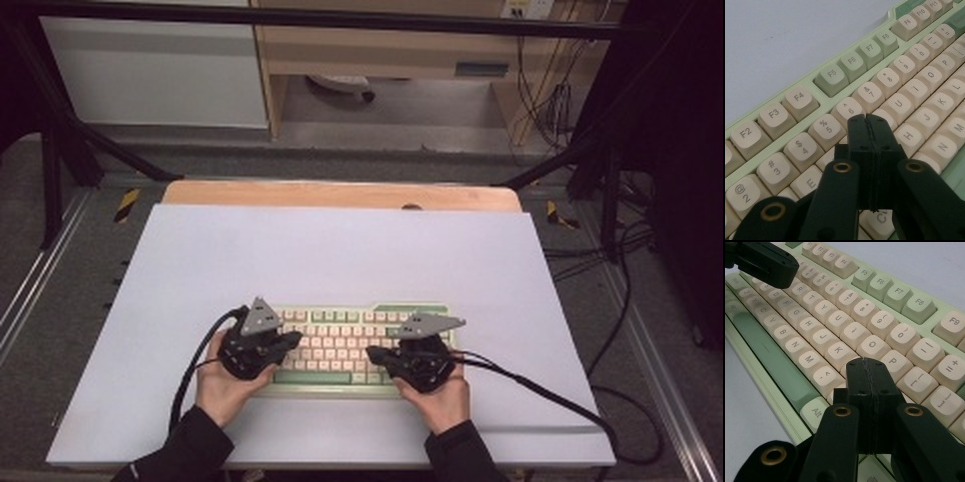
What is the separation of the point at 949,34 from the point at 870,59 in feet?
0.247

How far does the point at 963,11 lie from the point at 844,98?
144 mm

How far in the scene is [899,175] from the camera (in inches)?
2.63

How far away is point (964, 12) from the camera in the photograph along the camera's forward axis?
19.5 centimetres

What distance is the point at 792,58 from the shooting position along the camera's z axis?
209 mm

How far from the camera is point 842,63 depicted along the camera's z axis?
0.153 metres

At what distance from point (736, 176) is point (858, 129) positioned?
77 mm

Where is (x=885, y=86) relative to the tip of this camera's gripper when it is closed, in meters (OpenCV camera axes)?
(0.020, -0.031, 0.036)

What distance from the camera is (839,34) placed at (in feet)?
0.748

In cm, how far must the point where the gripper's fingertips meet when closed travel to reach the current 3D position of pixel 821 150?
2.8

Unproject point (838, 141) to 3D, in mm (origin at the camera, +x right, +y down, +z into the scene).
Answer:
(-4, 13, 133)

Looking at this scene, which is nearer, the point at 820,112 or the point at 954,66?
the point at 820,112

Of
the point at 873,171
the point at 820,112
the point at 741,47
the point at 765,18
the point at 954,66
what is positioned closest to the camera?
the point at 873,171

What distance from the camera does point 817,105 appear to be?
144 mm

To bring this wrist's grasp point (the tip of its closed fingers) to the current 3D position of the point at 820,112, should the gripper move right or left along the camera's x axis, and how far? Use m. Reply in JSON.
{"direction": "left", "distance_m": 0.024}

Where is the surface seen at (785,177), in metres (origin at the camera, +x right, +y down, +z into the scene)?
(-0.032, 0.031, 0.116)

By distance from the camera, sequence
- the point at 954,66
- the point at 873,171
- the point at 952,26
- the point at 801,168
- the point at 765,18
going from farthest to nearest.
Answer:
the point at 765,18 → the point at 952,26 → the point at 954,66 → the point at 801,168 → the point at 873,171

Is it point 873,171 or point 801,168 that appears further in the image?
point 801,168

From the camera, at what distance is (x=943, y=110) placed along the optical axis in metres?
0.144

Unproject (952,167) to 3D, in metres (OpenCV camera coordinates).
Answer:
(0.063, 0.028, 0.127)

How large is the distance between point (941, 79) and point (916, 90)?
0.96 inches

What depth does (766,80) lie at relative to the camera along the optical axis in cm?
19.4

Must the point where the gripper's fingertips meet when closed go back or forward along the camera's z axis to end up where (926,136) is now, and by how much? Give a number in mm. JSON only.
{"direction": "forward", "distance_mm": 23}

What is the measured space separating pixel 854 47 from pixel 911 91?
0.054 meters

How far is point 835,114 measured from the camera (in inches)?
5.34

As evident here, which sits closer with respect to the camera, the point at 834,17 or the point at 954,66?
the point at 954,66

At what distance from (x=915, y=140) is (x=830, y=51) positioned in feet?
0.421
